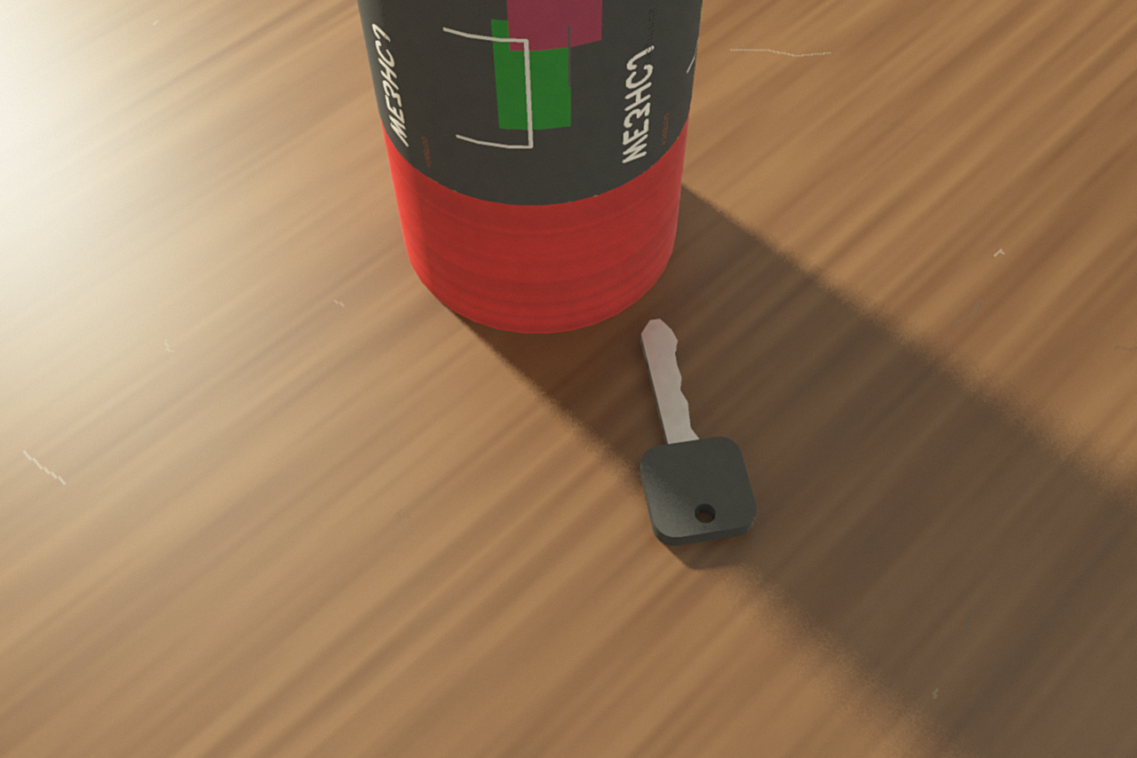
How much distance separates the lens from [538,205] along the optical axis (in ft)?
0.680

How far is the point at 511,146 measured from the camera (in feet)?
0.640

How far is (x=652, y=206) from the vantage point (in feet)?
0.732

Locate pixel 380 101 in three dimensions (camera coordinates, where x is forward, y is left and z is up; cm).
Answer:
(21.0, 3.4, 5.0)

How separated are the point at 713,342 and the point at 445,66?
0.281 feet

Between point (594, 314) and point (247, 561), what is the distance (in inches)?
3.29

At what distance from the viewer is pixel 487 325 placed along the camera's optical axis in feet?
0.794

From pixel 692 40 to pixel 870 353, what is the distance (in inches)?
3.02

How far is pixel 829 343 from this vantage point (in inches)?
9.43

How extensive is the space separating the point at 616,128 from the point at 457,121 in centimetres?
2.7

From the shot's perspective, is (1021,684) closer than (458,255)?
Yes

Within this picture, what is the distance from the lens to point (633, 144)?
0.203 m

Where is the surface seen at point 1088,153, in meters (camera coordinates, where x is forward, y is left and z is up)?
(0.267, -0.119, 0.052)

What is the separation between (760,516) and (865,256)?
0.222ft

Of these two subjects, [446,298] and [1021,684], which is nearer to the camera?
[1021,684]

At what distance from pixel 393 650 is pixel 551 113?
3.79 inches

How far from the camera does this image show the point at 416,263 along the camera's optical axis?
245 mm

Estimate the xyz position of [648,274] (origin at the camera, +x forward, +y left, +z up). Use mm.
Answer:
(242, -16, 22)

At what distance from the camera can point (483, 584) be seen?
0.211 metres

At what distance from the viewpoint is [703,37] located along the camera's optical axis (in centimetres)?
28.9

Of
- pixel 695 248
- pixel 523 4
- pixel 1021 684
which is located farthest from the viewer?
pixel 695 248

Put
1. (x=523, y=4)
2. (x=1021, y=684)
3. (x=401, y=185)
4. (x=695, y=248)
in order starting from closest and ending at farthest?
(x=523, y=4) < (x=1021, y=684) < (x=401, y=185) < (x=695, y=248)

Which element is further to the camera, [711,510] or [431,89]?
[711,510]
